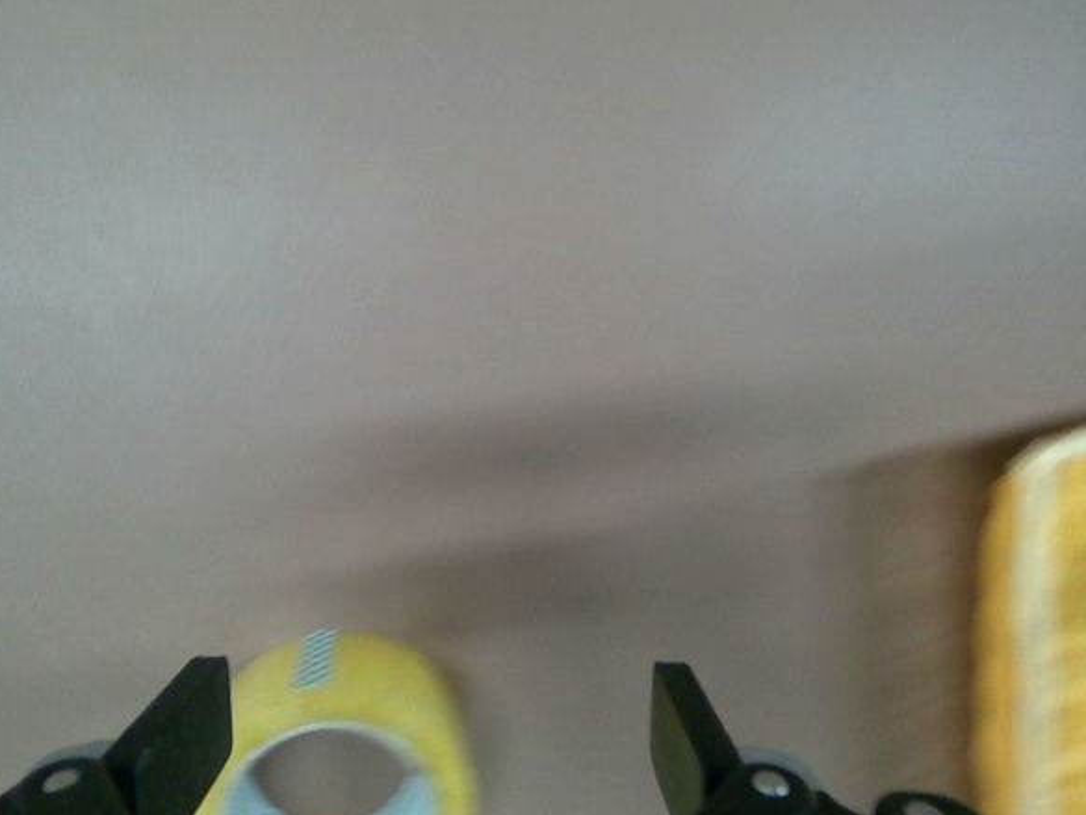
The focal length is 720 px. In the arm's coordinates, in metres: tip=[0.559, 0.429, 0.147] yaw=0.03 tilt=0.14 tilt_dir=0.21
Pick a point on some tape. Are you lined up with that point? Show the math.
Tape: pixel (344, 758)
Going straight down, the gripper lands at: (419, 523)
Gap right in the image: about -0.035 m
Gap up in the image: about -0.106 m
Image right, in the arm's axes = (cos(yaw), sin(yaw)) = (cos(0.03), sin(0.03)) = (1.000, 0.030)
Image up, in the arm's axes = (-sin(yaw), cos(yaw)) = (-0.030, 1.000)
Move = gap right * image right + gap up * image up = -0.035 * (1.000, 0.030) + (-0.106) * (-0.030, 1.000) = (-0.032, -0.107) m
Target = tip + move = (0.559, 0.429) + (-0.032, -0.107) = (0.527, 0.322) m
Length of the move = sqrt((-0.032)^2 + (-0.107)^2) = 0.112 m
Lined up (within 0.02 m)? 0.112 >= 0.02, so no
